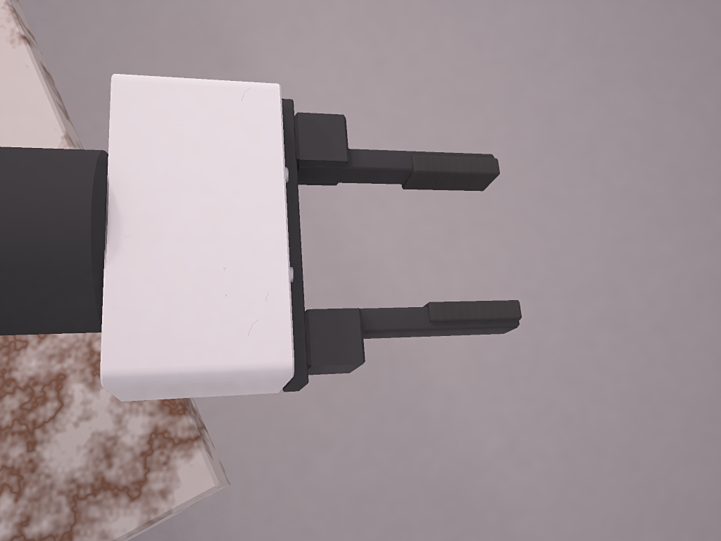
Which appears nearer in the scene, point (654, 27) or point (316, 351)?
point (316, 351)

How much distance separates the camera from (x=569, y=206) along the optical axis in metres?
1.21

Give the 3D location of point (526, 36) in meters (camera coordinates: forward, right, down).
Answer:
(1.316, 0.343, -0.483)

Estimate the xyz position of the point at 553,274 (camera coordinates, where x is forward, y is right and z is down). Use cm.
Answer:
(117.1, 35.5, 0.7)

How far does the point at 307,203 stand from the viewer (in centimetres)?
121.5

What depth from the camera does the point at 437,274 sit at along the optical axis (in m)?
1.17

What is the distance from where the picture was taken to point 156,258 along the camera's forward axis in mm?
185

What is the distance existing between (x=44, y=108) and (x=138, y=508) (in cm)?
24.6

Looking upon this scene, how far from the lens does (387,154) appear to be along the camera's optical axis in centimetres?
23.2

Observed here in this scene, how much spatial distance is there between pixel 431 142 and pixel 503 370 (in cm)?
45.9

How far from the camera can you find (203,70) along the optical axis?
1300 millimetres

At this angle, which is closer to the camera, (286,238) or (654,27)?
(286,238)

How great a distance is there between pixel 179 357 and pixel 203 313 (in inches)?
0.55

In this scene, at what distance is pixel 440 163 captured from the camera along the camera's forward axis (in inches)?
9.21

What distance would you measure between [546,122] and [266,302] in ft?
3.88

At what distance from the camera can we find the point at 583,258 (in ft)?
3.87

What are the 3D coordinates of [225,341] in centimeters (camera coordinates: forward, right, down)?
(18.2, -3.9, 2.0)

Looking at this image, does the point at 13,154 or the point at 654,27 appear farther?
the point at 654,27

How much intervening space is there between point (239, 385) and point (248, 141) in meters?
0.08

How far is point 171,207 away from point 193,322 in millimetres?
36

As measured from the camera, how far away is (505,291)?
116.3 cm
